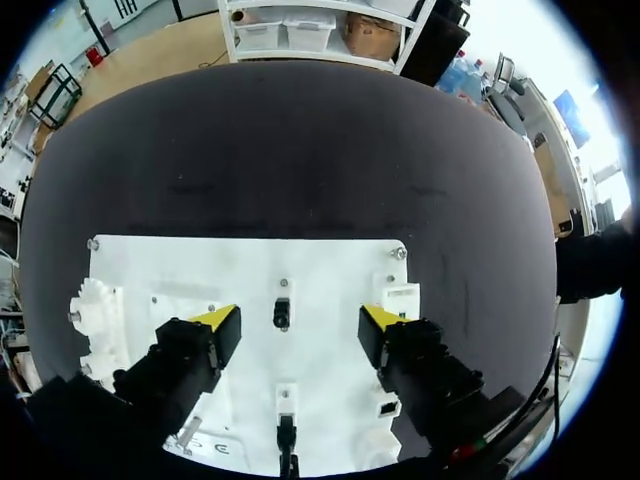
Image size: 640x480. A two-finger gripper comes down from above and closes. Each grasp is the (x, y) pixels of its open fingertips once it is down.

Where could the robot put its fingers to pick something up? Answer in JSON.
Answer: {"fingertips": [[258, 310], [306, 310]]}

